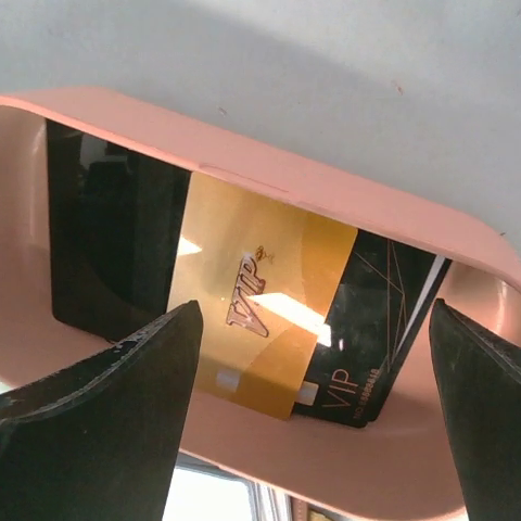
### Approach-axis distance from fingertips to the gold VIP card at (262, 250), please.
0.014 m

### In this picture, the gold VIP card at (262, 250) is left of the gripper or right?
left

